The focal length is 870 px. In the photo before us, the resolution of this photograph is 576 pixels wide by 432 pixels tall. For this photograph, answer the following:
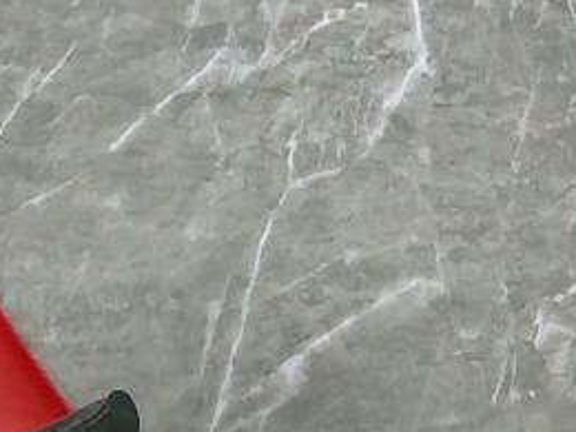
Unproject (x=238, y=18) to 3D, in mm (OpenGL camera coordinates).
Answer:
(-24, 99, -465)

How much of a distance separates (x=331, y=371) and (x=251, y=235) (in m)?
0.073

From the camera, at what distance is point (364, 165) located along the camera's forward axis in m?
0.445

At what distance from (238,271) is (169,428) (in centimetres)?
7.9

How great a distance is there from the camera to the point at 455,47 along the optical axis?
49.4 centimetres

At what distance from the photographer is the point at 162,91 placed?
1.428ft

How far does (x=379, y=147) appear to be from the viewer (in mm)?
452

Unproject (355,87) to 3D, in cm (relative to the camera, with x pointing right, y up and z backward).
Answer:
(3.6, 6.6, -46.4)

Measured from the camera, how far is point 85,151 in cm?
41.2

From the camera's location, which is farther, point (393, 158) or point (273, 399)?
point (393, 158)

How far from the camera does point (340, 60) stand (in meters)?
0.469

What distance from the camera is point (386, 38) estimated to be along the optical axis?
48.4 cm

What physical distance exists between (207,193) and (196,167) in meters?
0.014

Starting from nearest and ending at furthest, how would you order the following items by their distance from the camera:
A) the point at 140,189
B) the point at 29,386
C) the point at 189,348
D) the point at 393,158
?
the point at 29,386 < the point at 189,348 < the point at 140,189 < the point at 393,158

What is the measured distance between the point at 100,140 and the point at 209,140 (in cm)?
4.9

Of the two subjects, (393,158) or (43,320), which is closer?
(43,320)

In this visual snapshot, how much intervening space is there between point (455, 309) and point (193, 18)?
195 mm

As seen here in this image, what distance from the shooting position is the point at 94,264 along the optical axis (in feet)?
1.275

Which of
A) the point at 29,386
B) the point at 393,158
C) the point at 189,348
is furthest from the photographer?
the point at 393,158

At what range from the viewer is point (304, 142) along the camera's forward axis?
0.442 meters

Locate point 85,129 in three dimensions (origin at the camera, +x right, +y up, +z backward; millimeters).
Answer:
(-90, 38, -417)

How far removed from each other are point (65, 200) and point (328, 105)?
140mm

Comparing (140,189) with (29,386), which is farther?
(140,189)
